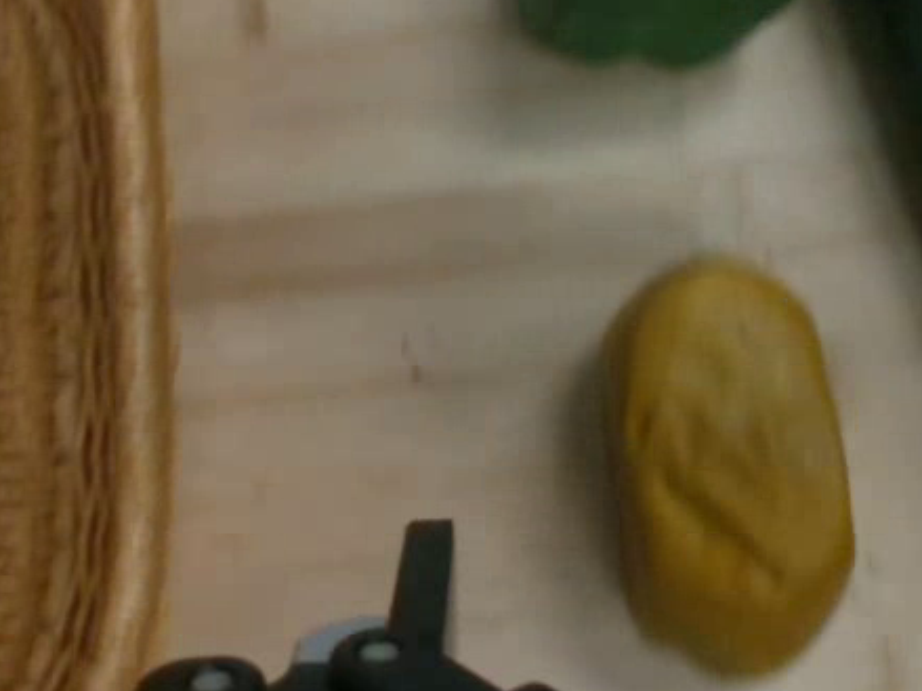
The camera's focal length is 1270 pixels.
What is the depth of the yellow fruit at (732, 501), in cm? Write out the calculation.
True span ≈ 9.1 cm
Opposite edges: (709, 263), (750, 673)
Apparent span = √((750 - 709)² + (673 - 263)²) = 412 px
Distance from the camera = focal length × true span / apparent span = 1270 × 9.1 / 412 = 28.1 cm
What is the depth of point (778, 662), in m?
0.279
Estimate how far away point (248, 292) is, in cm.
33.5
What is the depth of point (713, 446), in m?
0.268
